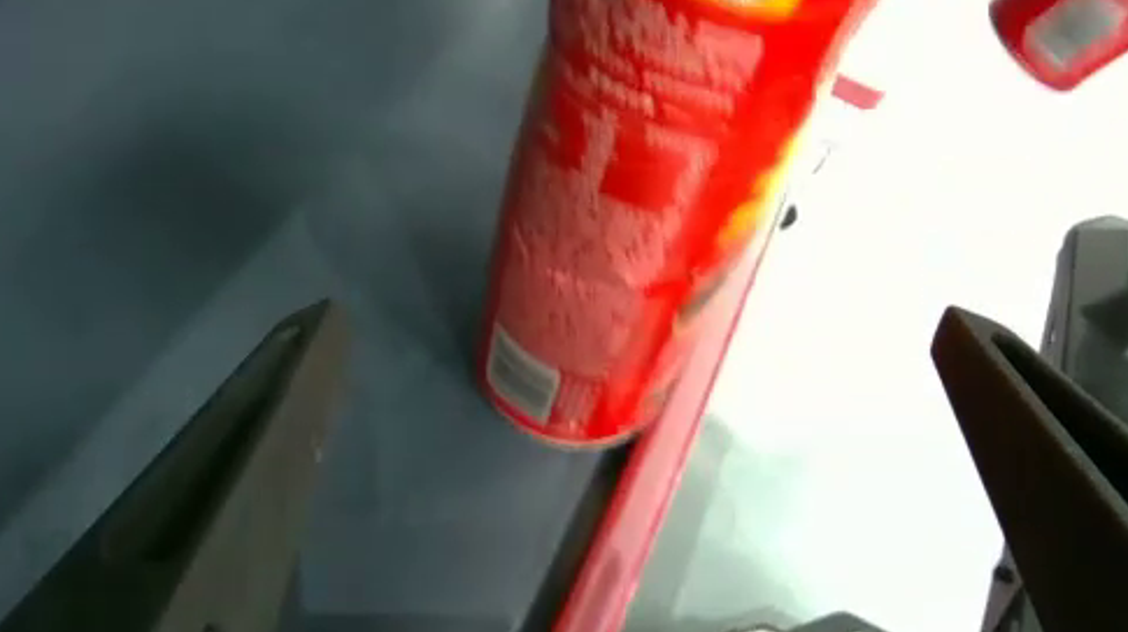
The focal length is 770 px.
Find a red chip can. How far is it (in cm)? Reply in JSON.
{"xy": [705, 22], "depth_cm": 11.2}
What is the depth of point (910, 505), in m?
1.247
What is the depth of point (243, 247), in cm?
26.0
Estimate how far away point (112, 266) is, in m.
0.249
